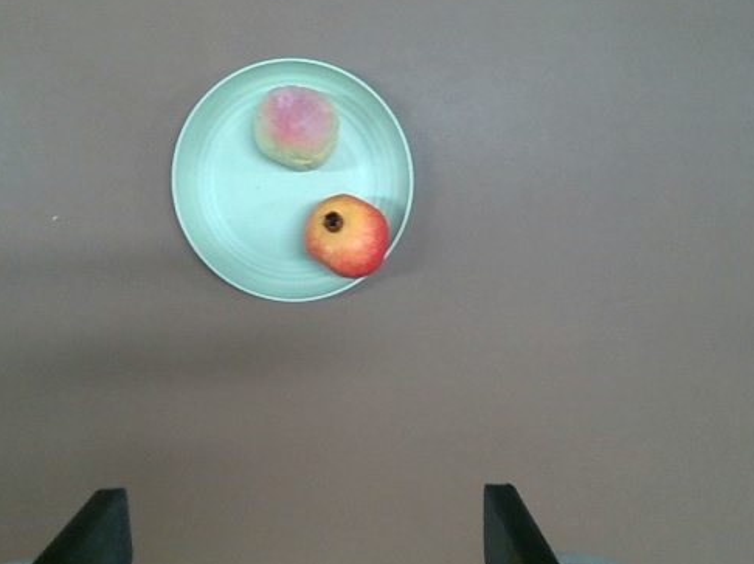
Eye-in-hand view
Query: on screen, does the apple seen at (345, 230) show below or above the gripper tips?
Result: Above
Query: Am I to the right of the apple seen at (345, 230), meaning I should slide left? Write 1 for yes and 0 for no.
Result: 0
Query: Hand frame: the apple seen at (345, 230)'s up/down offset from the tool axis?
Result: Up: 0.061m
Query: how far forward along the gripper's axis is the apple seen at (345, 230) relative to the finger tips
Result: 0.370m
